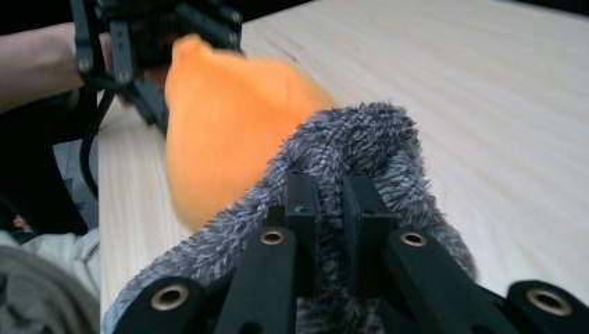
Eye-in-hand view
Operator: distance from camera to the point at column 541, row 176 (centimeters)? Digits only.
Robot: 22.5
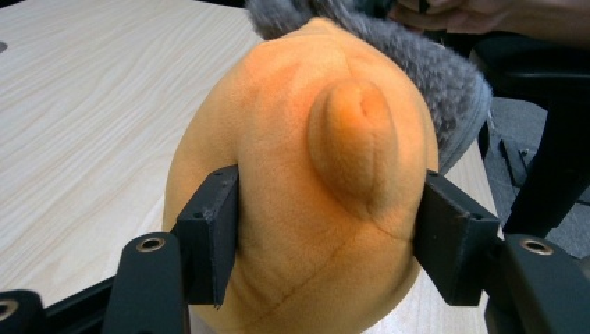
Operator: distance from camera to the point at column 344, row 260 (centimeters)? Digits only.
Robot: 7.9
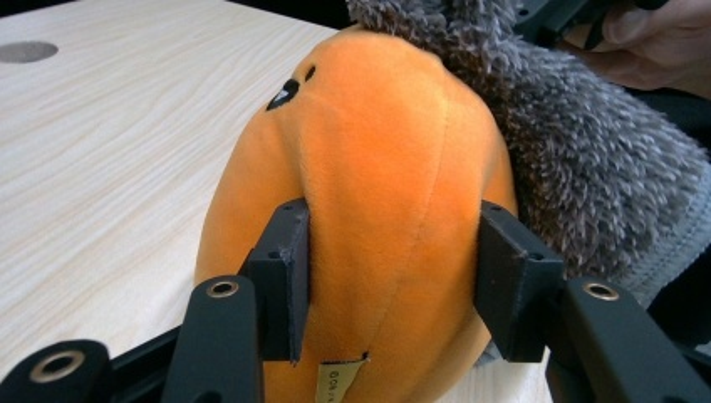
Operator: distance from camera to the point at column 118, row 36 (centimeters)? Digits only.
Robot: 37.6
